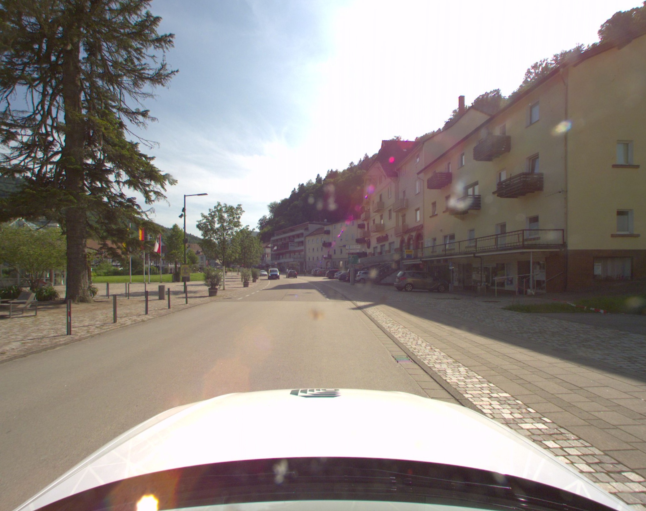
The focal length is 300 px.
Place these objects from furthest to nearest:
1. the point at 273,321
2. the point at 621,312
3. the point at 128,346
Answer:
the point at 621,312 > the point at 273,321 > the point at 128,346

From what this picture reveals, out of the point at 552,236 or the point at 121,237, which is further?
the point at 552,236

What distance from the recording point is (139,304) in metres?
13.9

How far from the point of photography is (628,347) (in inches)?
224

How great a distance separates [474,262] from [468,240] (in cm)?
200

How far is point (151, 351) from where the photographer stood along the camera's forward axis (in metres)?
5.74

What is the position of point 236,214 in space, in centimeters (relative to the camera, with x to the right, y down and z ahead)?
(-743, -340, 2563)

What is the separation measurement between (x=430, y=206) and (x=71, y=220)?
3005 centimetres

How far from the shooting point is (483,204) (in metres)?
24.1

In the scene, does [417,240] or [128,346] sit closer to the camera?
[128,346]

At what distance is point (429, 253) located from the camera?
90.0 feet

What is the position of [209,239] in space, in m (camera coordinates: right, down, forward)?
(-9.63, -1.31, 25.16)

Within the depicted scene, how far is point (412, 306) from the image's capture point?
13020 millimetres

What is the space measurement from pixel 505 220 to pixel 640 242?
6602 mm

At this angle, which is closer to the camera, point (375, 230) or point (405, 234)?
point (405, 234)

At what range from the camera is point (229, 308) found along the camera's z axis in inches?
500

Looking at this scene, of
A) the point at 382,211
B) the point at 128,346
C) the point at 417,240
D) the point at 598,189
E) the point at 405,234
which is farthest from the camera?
the point at 382,211

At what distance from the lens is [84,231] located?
44.3ft

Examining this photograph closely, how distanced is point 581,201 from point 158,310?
21928 millimetres

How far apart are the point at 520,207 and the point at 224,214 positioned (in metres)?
21.7

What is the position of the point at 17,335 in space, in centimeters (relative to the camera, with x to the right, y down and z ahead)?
(-774, 199, 717)

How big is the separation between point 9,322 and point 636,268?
2801 cm

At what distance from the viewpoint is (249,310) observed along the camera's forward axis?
38.9 feet
